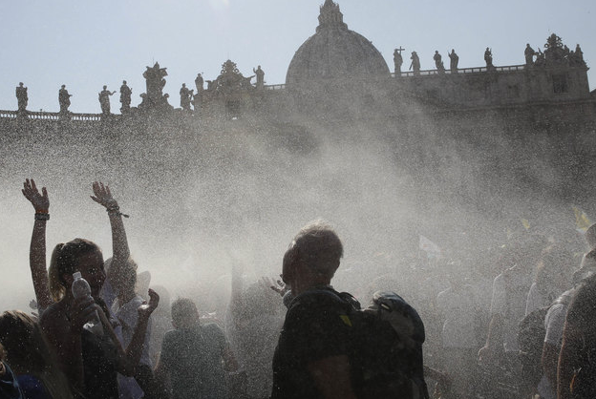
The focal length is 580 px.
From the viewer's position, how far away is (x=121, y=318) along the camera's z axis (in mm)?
4862

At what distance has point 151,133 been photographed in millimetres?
34094

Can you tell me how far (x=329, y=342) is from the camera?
281 centimetres

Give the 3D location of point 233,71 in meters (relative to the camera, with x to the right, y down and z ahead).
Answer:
(-4.87, -9.62, 42.37)

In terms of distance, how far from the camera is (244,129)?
122ft

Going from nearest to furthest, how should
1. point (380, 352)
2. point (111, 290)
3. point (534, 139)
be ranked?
point (380, 352), point (111, 290), point (534, 139)

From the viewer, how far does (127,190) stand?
33.5 meters

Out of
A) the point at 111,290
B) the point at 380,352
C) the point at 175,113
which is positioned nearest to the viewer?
the point at 380,352

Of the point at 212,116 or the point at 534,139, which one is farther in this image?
the point at 534,139

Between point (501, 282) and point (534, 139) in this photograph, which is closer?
point (501, 282)

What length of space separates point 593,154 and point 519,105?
636cm

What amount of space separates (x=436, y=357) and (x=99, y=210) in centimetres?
2263

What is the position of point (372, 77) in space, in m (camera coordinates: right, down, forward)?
(6.80, -11.30, 53.79)

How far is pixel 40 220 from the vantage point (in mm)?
4336

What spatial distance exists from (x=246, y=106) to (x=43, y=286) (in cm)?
3977

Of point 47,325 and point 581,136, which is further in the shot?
point 581,136

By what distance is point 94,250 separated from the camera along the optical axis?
3.85 m

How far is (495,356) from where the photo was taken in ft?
27.4

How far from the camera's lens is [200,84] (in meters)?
41.0

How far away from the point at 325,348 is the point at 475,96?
57.1m

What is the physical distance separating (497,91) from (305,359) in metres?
58.0

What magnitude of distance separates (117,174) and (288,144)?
41.5 ft

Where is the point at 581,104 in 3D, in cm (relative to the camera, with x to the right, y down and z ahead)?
(2223, -762, 4808)
